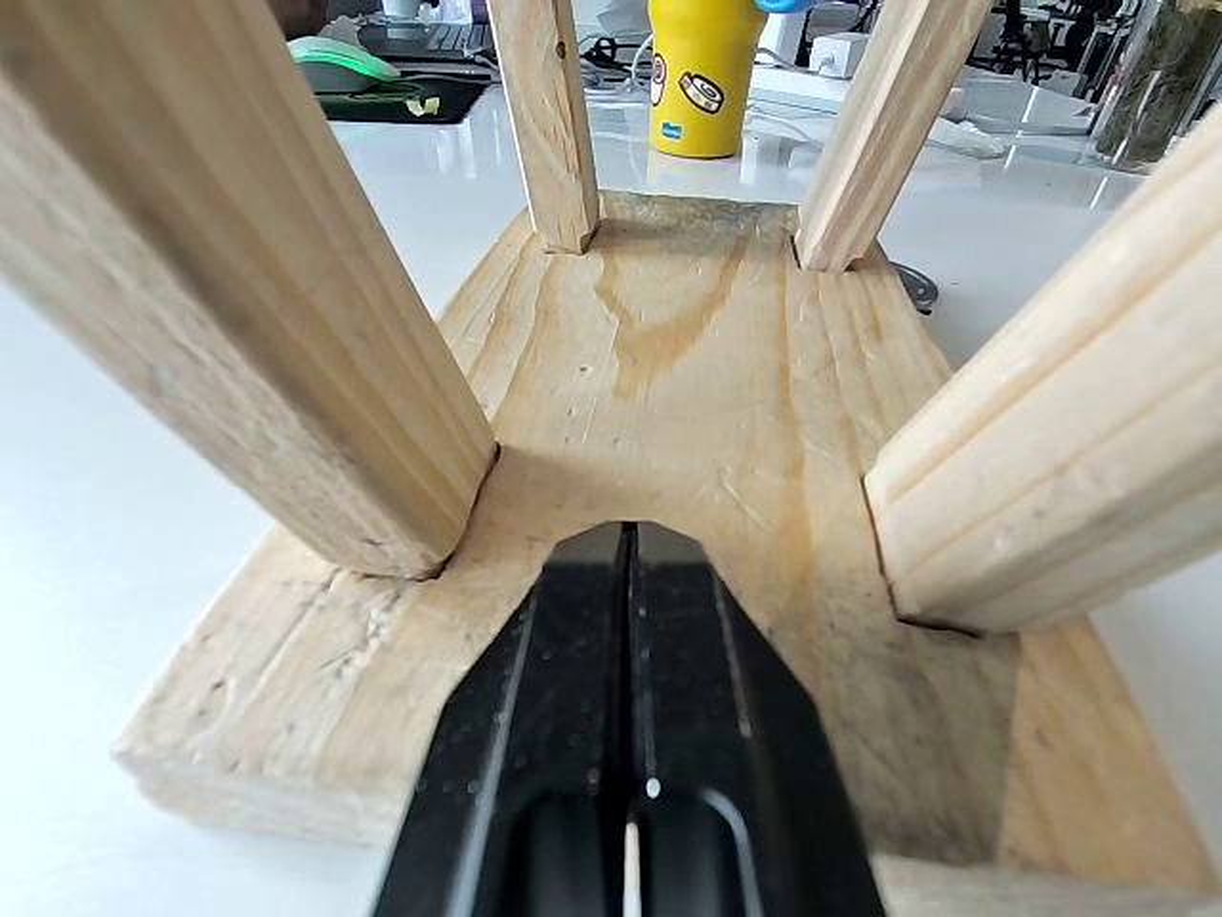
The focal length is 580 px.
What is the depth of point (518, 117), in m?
0.20
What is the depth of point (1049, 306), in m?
0.08
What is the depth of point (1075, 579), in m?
0.09
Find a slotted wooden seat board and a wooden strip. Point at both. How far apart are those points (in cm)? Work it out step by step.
Slotted wooden seat board: pixel (711, 390), depth ≈ 14.9 cm
Wooden strip: pixel (184, 304), depth ≈ 6.5 cm
Offset in the image plane ≈ 7.2 cm
Depth offset = 14.9 − 6.5 = 8.4 cm
Distance = √(offset in the image plane² + depth offset²) = √(7.2² + 8.4²) = 11.1 cm
